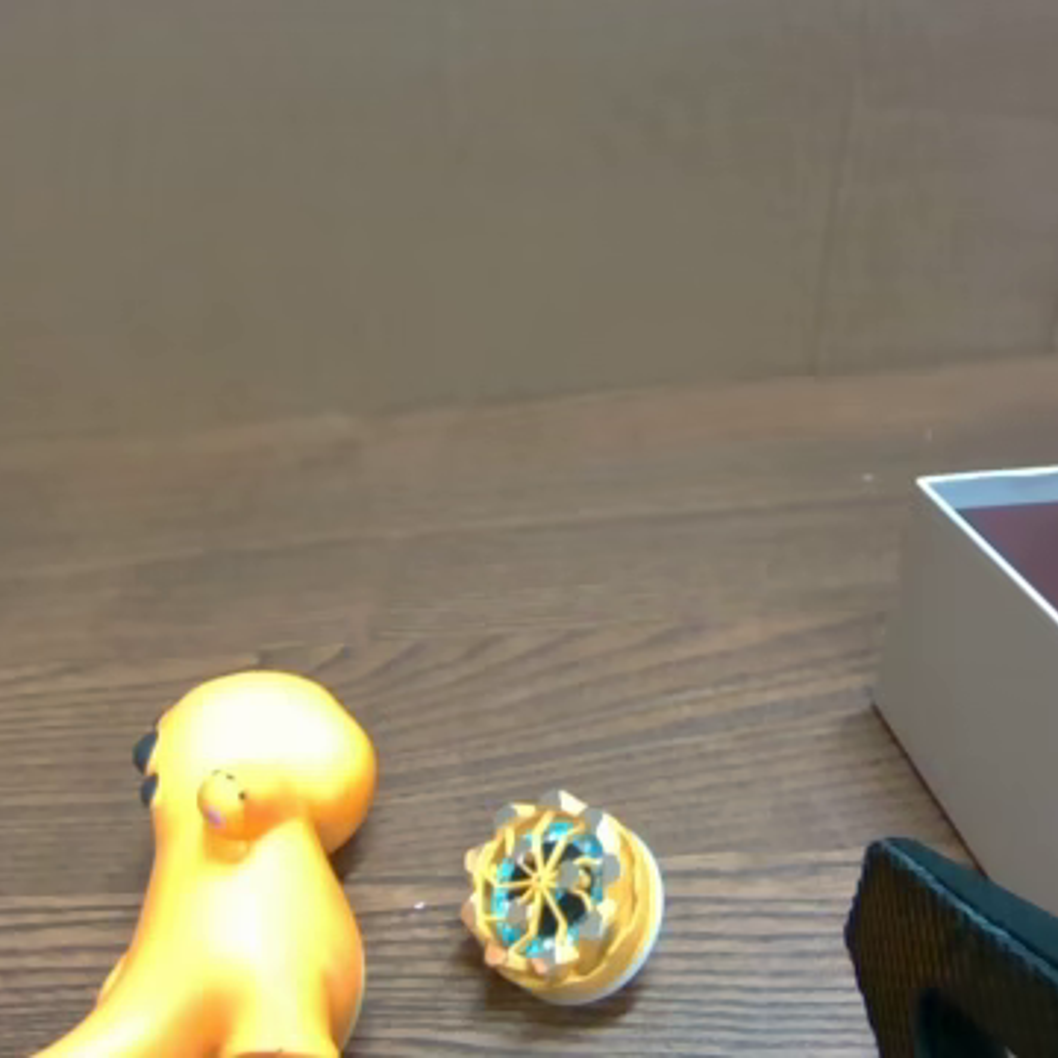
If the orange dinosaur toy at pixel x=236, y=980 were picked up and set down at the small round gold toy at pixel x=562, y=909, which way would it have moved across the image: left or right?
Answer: right
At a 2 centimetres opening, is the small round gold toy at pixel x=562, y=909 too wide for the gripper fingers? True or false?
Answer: True.
